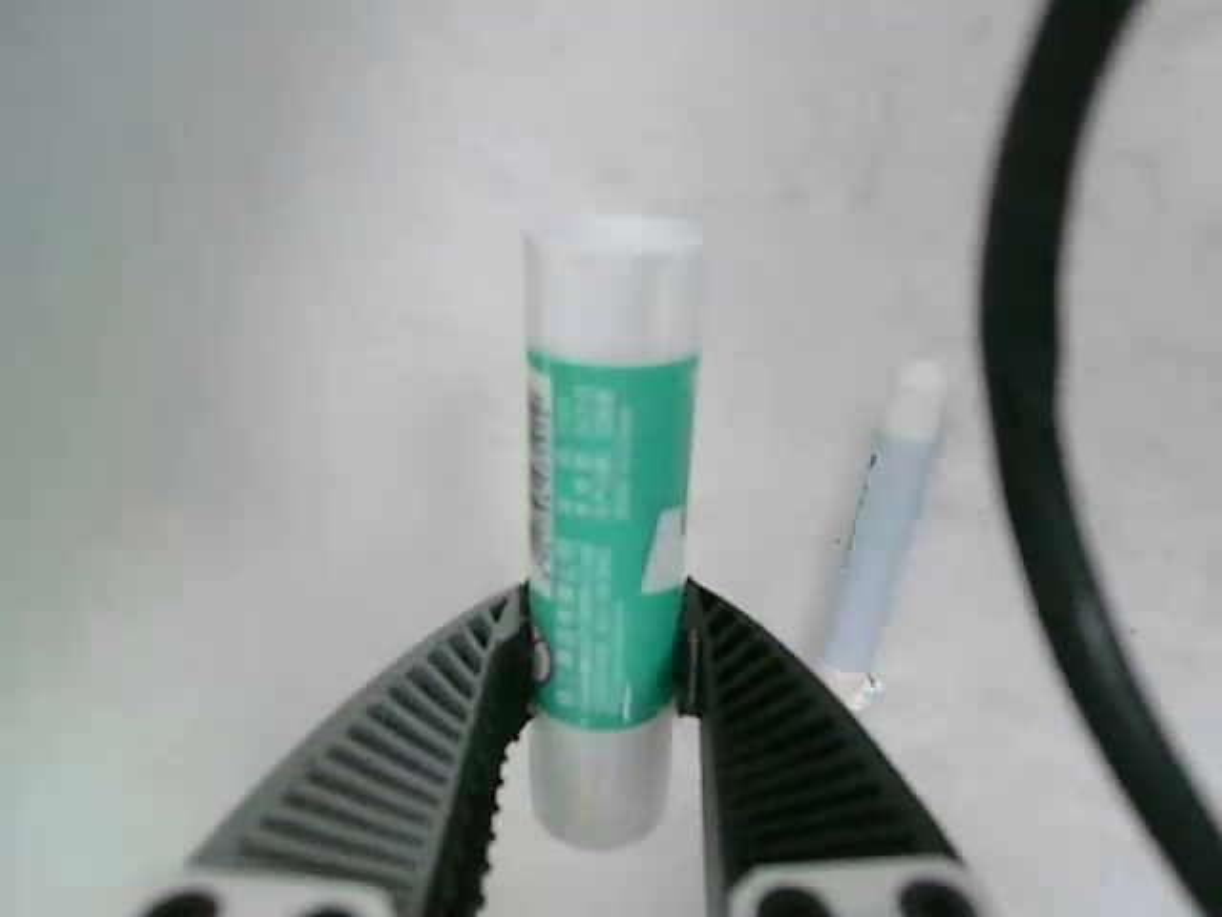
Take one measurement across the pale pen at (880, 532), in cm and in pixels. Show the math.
Actual size ≈ 1.3 cm
Opposite edges: (853, 525), (912, 540)
Size in the image = √((912 − 853)² + (540 − 525)²) = 61 px
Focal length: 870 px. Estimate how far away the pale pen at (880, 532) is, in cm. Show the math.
Depth = focal length × actual size / size in the image = 870 × 1.3 / 61 = 18.5 cm
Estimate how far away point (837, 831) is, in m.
0.088
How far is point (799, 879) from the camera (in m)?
0.080
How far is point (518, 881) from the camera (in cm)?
25.1
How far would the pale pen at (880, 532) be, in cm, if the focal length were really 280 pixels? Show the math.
Depth = focal length × actual size / size in the image = 280 × 1.3 / 61 = 6.0 cm
